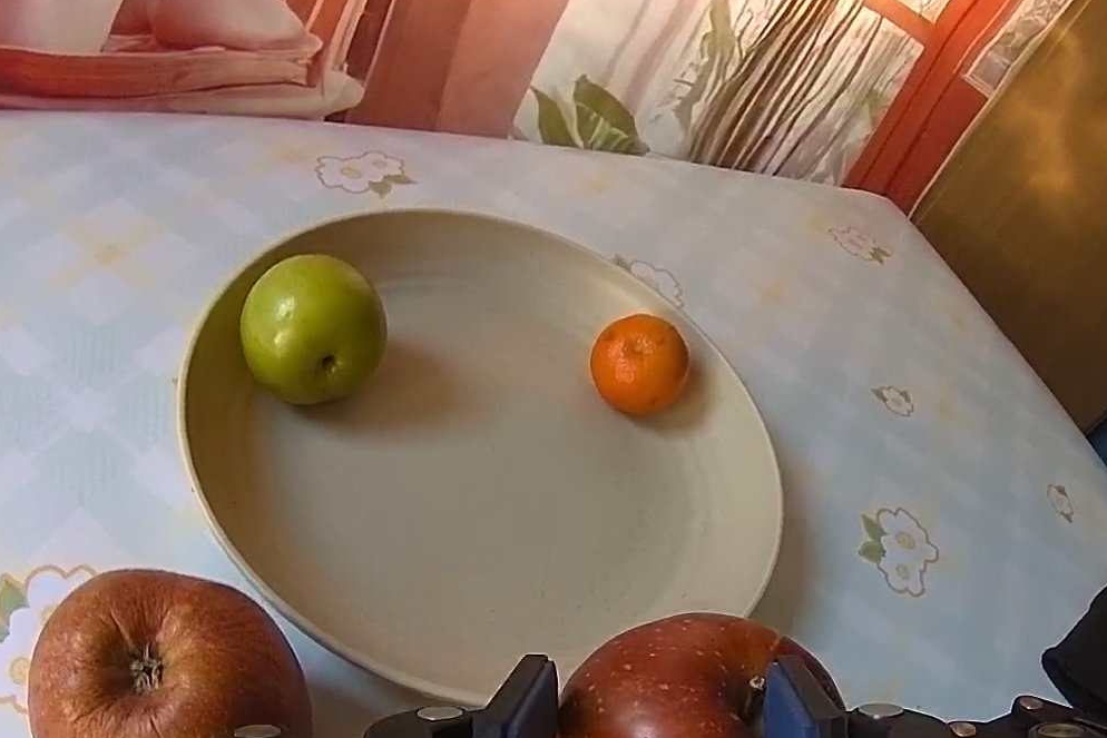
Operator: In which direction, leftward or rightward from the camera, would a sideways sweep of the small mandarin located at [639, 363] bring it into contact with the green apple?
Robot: leftward
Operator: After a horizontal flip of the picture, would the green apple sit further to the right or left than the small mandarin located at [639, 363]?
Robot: right
